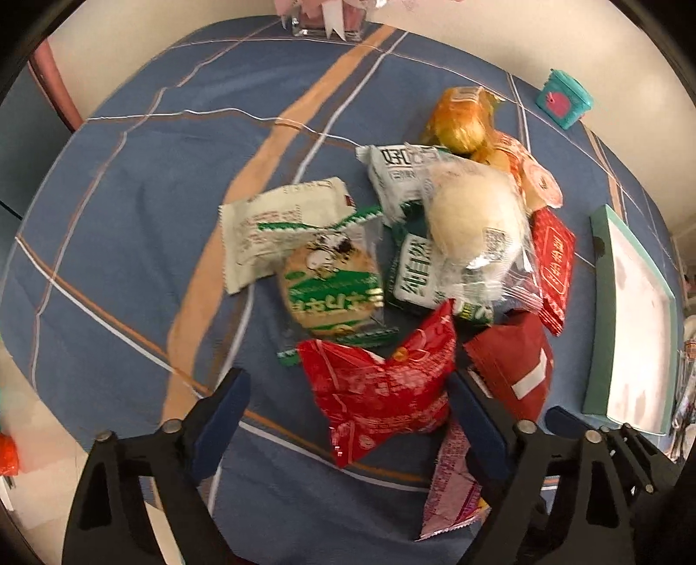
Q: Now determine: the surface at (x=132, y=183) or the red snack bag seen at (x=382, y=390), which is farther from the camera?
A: Of the pair the surface at (x=132, y=183) and the red snack bag seen at (x=382, y=390), the one farther out is the surface at (x=132, y=183).
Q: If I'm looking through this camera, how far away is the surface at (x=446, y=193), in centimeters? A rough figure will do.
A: The surface at (x=446, y=193) is at a depth of 13 centimeters.
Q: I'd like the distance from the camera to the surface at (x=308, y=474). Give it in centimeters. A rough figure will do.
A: Looking through the camera, the surface at (x=308, y=474) is about 13 centimeters away.
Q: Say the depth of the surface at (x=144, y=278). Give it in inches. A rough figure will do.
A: The surface at (x=144, y=278) has a depth from the camera of 6 inches.
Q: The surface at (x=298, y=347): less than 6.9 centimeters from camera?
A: No.
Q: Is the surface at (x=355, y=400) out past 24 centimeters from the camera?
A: No.
